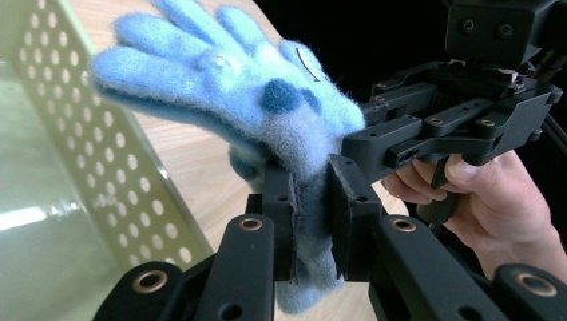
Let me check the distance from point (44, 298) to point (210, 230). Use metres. About 0.121 metres, straight-line.
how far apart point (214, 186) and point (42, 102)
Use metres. Close to 0.149 metres.
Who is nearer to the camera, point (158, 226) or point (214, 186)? Closer: point (158, 226)
